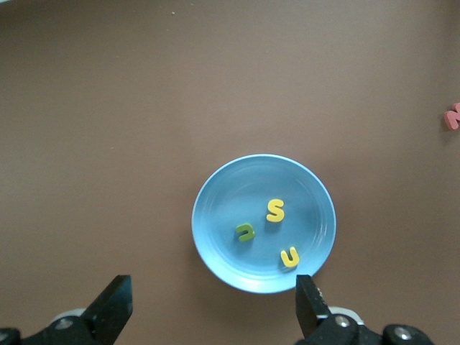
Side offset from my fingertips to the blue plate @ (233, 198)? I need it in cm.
Should be 1.2 cm to the right.

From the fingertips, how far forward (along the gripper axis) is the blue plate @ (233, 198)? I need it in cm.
About 23.5 cm along the axis.

